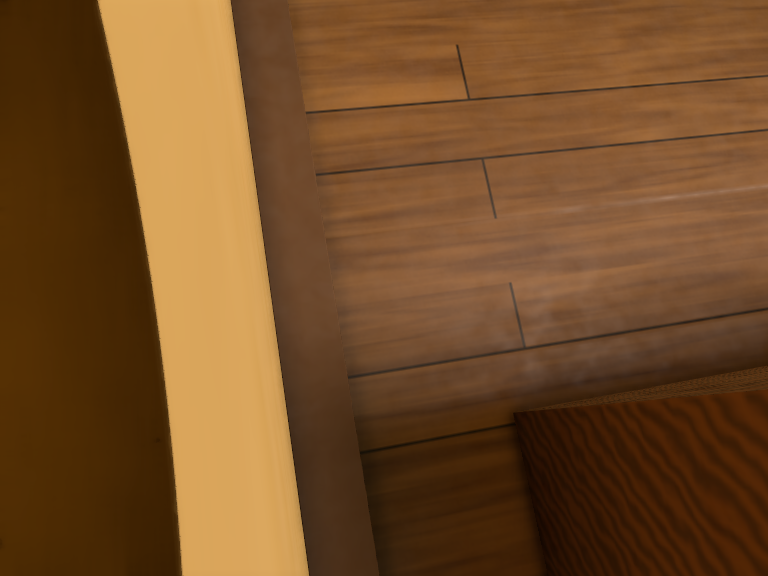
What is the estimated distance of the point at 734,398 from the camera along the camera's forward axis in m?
0.542

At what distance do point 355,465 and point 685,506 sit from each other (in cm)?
45.1

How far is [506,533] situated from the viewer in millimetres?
1033

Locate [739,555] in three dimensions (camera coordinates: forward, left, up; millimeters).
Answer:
(563, -336, -253)

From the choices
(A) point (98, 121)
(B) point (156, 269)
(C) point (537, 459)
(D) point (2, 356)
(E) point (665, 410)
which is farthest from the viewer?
(C) point (537, 459)

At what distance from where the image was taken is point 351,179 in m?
1.145

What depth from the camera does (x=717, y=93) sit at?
1323mm

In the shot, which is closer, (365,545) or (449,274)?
(365,545)

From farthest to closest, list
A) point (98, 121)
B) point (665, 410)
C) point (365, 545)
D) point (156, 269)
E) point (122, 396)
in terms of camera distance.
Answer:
point (365, 545), point (665, 410), point (98, 121), point (122, 396), point (156, 269)

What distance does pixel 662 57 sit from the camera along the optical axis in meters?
1.324

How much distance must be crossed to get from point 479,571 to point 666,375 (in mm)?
512

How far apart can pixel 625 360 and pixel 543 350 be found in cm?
16.5

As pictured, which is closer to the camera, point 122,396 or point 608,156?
point 122,396

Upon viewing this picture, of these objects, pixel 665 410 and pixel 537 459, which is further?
pixel 537 459

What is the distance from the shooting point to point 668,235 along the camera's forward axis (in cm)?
122.0

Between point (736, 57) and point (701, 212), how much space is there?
1.337ft

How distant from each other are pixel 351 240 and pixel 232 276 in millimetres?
1062

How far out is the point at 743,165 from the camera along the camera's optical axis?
1.288 meters

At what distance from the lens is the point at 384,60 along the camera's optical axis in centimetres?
121.7

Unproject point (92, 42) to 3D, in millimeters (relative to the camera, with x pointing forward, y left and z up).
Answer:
(434, 213, 179)

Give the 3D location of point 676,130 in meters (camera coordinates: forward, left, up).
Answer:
(1.284, -0.631, 0.340)

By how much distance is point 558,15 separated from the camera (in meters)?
1.309

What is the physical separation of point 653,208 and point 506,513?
68.2 cm
